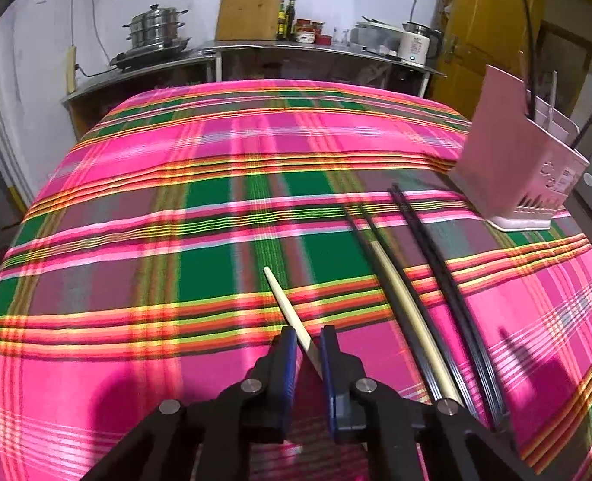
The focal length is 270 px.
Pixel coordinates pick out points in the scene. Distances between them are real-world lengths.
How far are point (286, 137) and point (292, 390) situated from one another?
0.244 meters

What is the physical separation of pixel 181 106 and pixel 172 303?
33.4 cm

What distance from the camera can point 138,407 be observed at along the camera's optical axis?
0.301 feet

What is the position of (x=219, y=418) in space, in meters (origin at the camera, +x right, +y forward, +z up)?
(-0.022, 0.060, -0.049)

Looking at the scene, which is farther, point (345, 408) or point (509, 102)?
point (509, 102)

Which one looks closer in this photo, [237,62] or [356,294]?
[356,294]

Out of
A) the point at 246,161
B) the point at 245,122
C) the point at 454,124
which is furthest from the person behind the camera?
the point at 454,124

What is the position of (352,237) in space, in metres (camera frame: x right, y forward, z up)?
(0.038, 0.175, 0.003)

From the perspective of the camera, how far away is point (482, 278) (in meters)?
0.158

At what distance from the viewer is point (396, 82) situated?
135.9 cm

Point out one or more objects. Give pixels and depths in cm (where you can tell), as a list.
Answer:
- yellow door (486, 28)
- steamer pot (152, 33)
- pink utensil basket (516, 171): 16.7 cm
- pale wooden chopstick (284, 303): 13.7 cm
- plaid tablecloth (226, 205): 18.6 cm
- steel counter (266, 43): 96.7 cm

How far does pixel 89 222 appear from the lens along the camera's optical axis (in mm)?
167

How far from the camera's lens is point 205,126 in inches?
11.06

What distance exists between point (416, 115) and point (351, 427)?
0.471 m

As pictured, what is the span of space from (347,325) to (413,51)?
1378 millimetres

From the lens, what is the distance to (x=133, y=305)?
128 millimetres

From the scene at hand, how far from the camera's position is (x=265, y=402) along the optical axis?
0.070m

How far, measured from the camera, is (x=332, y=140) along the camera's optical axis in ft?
0.882
